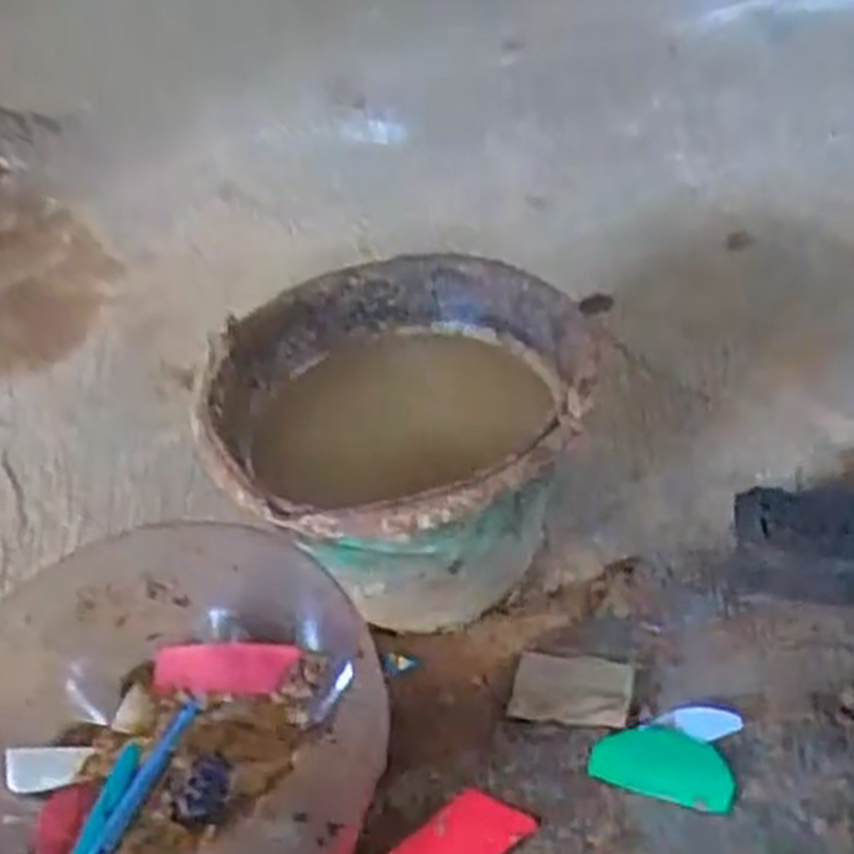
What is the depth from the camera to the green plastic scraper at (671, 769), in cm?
69.2
